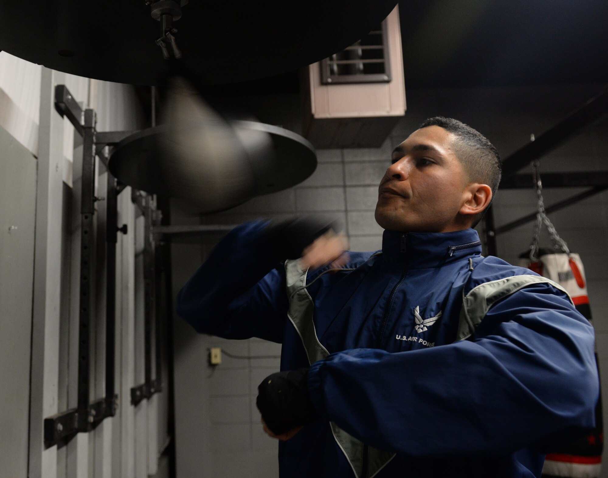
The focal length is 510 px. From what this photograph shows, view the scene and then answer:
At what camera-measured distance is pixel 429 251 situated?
1032 millimetres

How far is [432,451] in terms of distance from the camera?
2.19 feet

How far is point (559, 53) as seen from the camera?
360 cm

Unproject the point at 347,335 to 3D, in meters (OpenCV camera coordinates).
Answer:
(0.08, 0.18, 0.97)

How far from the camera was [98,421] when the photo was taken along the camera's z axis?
5.87 ft

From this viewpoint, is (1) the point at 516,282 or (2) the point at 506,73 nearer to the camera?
(1) the point at 516,282

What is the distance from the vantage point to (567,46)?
349cm

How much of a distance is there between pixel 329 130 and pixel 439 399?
2.34 m

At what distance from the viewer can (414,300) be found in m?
0.96

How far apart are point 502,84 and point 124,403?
357cm

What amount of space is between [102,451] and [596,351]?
128 inches

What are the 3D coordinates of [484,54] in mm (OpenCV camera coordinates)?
(1238, -1268, 3529)

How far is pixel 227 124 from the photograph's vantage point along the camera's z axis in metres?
0.68

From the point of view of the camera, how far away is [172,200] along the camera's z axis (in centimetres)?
110

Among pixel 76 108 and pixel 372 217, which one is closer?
pixel 76 108

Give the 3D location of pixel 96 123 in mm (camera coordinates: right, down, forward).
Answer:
(-739, -411, 1832)

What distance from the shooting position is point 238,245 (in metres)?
1.03

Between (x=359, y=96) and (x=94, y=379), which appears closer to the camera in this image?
(x=94, y=379)

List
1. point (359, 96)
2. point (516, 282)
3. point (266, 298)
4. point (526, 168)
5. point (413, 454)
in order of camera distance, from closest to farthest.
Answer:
point (413, 454) < point (516, 282) < point (266, 298) < point (359, 96) < point (526, 168)

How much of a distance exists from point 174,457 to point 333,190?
2212mm

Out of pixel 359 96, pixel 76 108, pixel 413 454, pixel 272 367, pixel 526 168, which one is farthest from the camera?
pixel 526 168

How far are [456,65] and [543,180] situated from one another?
111 centimetres

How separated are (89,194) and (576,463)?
8.97ft
